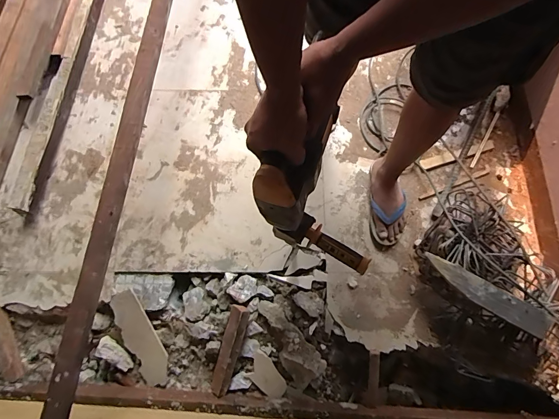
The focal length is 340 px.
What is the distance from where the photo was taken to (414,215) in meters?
1.017

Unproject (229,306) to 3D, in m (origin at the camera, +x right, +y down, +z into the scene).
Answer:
(-0.141, 0.271, 0.950)

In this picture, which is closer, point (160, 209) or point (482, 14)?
point (482, 14)

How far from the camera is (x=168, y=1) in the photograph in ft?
3.238

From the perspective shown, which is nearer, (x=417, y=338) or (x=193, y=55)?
(x=417, y=338)

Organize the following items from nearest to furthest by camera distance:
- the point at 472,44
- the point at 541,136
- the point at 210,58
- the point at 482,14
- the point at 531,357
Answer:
the point at 482,14 < the point at 472,44 < the point at 531,357 < the point at 541,136 < the point at 210,58

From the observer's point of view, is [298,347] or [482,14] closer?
[482,14]

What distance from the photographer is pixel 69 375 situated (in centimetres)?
66.4

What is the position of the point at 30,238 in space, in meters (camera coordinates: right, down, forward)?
(-0.743, 0.087, 1.013)

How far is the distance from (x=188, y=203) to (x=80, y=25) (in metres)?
0.764

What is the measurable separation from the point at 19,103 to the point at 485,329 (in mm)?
1535

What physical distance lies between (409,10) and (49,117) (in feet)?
3.631

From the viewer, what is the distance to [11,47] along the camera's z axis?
1.169m

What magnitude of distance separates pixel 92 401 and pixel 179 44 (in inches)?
45.93

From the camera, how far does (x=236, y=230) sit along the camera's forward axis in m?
1.018

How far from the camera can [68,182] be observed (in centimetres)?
105.8

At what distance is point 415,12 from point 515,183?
3.081 ft

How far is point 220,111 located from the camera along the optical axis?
3.752 ft

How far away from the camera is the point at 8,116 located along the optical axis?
107.8cm

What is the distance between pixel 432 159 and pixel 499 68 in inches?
21.95

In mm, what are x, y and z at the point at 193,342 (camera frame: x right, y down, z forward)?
(-246, 380, 970)

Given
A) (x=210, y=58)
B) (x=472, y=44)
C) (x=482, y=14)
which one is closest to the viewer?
(x=482, y=14)

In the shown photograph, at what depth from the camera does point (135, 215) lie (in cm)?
103.7
